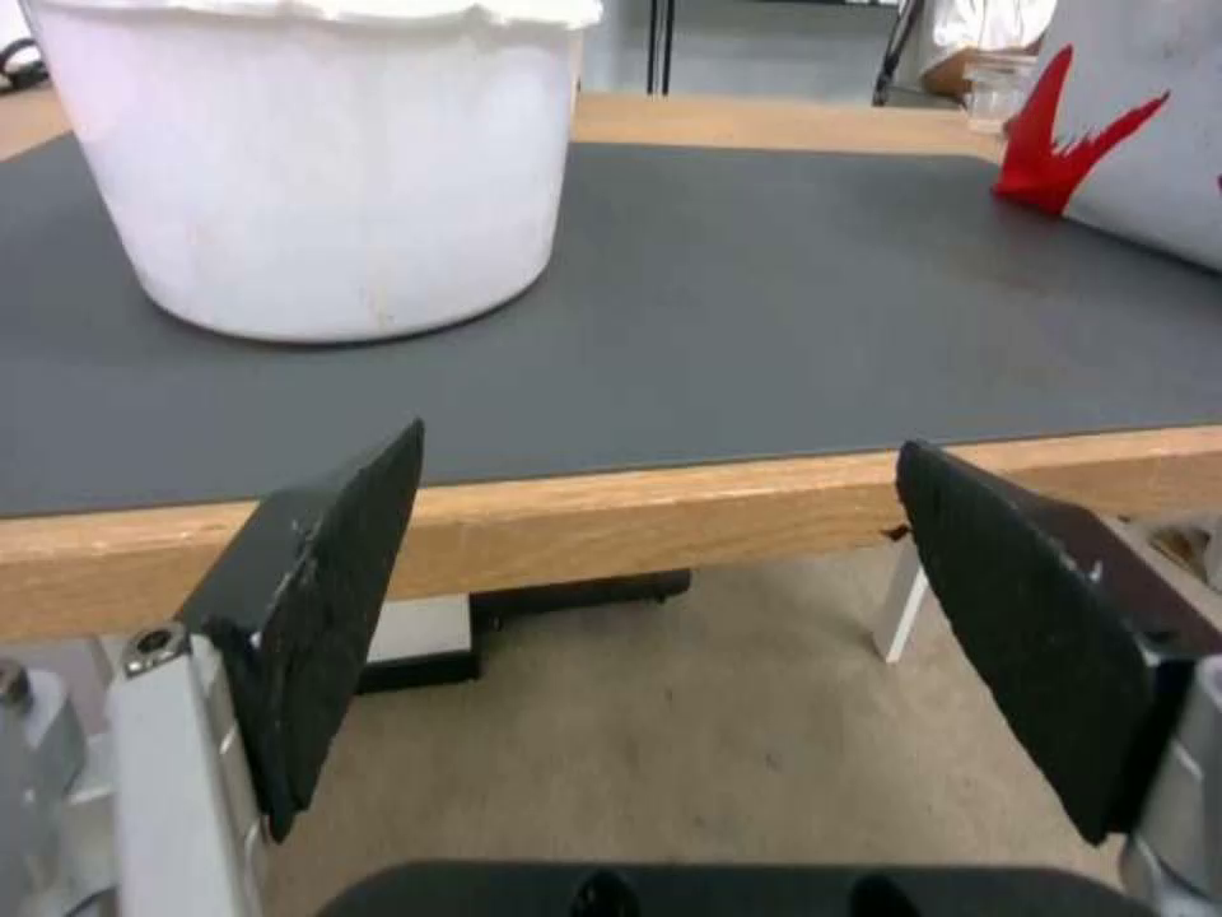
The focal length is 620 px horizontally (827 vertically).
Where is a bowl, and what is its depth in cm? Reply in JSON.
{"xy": [318, 164], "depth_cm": 22.0}
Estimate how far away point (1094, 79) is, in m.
0.426
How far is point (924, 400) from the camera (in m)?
0.258
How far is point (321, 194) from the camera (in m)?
0.226
